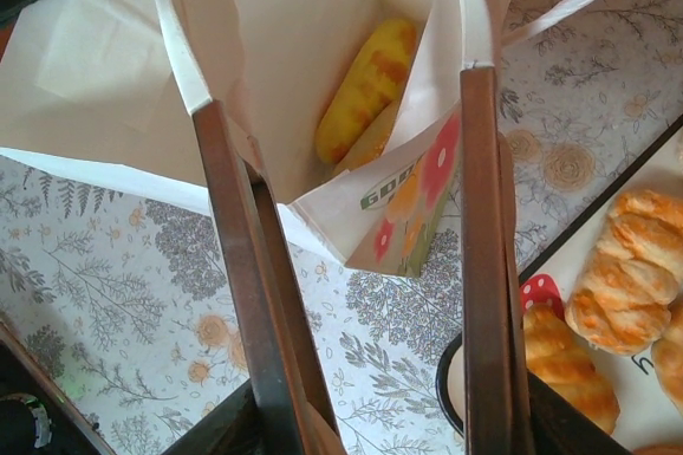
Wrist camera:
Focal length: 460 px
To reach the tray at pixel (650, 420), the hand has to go right.
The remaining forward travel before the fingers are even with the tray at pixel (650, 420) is 15.4 centimetres.
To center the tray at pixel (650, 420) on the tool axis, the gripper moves 18.5 centimetres to the right and 18.5 centimetres down.
